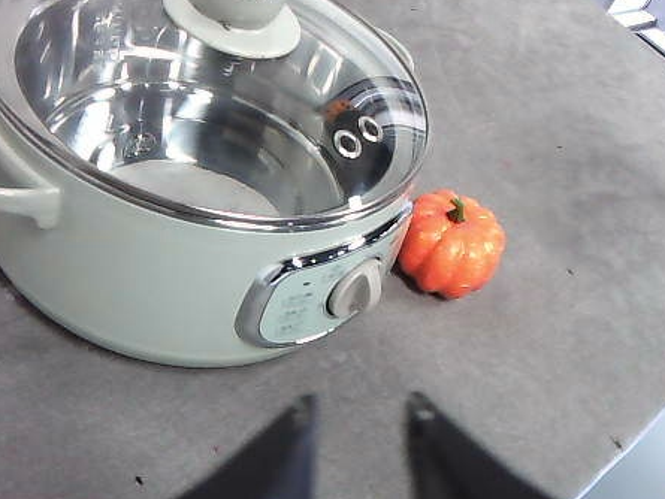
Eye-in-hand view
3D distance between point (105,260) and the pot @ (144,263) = 2.0 cm
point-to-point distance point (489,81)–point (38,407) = 57.6 cm
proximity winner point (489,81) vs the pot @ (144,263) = The pot @ (144,263)
